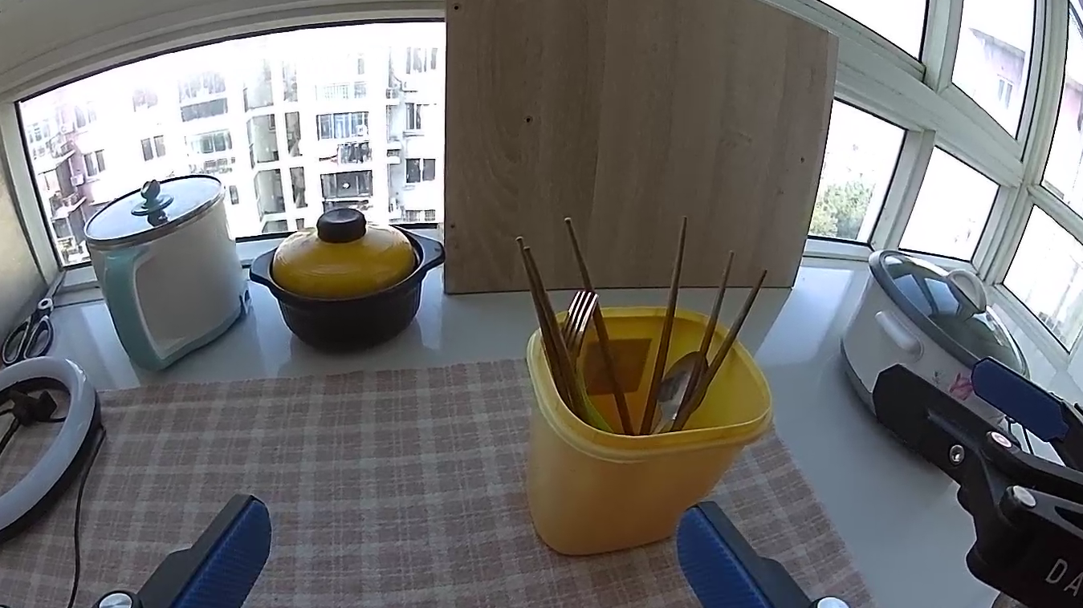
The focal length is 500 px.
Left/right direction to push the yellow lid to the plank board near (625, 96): right.
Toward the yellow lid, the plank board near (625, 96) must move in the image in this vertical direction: down.
